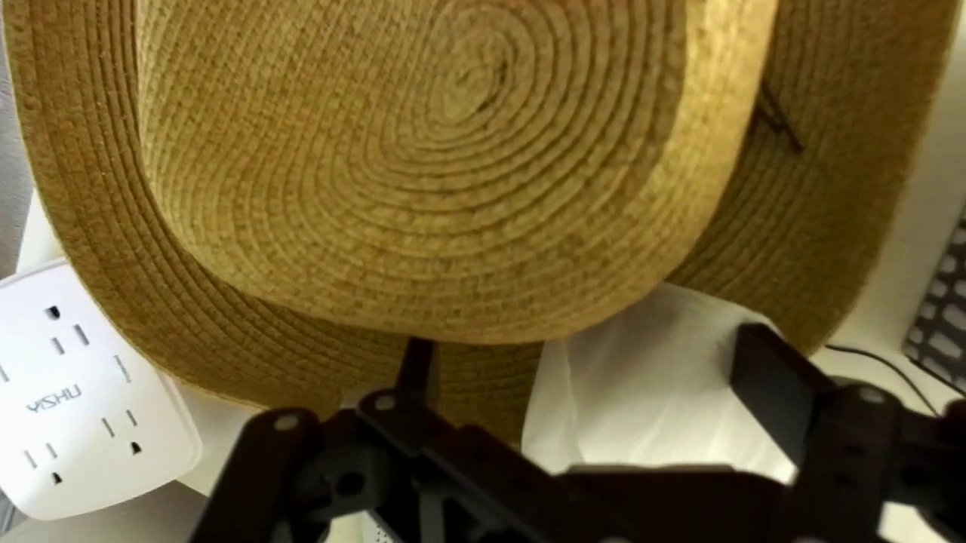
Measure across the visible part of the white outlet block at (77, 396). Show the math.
Actual size ~ 10.3 cm
Endpoints: (34, 270), (114, 504)
Apparent size = sqrt((114 - 34)**2 + (504 - 270)**2) = 247 px
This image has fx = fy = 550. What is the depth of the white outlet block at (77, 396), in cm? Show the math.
Depth = focal length * actual size / apparent size = 550 * 10.3 / 247 = 22.9 cm
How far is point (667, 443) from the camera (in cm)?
14.8
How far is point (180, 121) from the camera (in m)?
0.146
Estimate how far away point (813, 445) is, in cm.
9.3
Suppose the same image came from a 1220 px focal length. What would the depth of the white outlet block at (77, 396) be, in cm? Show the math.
Depth = focal length * actual size / apparent size = 1220 * 10.3 / 247 = 50.9 cm
